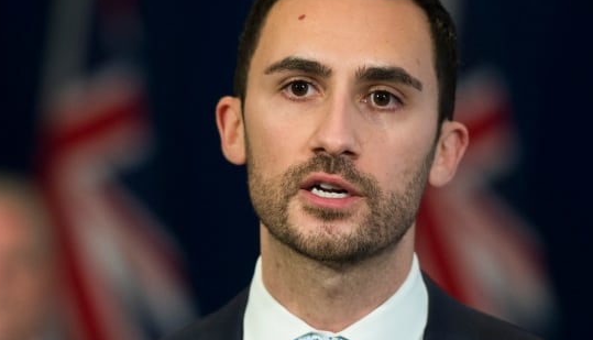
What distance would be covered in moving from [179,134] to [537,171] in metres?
1.14

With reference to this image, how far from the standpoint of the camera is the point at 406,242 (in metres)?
4.93

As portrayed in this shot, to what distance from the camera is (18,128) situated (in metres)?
9.09

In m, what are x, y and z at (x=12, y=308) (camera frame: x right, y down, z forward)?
(-0.72, 0.35, 7.54)

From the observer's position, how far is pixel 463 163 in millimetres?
8850

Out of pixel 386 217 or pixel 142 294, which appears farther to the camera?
pixel 142 294

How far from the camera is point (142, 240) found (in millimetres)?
9104

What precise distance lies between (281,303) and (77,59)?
4.31m

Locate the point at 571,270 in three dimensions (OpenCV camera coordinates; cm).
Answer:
(80, 29, 867)

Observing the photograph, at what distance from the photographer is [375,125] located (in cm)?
476

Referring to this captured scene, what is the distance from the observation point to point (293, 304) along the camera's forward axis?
4.91 m

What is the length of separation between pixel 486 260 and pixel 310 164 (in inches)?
166

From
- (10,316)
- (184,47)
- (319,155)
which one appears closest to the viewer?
(319,155)

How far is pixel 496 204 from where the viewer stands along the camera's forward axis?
28.9 ft

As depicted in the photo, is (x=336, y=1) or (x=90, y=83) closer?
(x=336, y=1)

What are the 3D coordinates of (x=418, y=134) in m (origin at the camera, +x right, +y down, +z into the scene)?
(0.20, -0.06, 4.87)

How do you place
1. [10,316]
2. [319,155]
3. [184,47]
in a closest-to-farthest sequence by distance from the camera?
[319,155]
[10,316]
[184,47]

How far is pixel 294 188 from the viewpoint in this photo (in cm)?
473

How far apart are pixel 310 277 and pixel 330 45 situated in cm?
38

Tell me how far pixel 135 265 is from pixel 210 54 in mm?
693

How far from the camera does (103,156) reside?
30.6ft

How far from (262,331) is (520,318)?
3.79m

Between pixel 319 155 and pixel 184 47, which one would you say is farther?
pixel 184 47
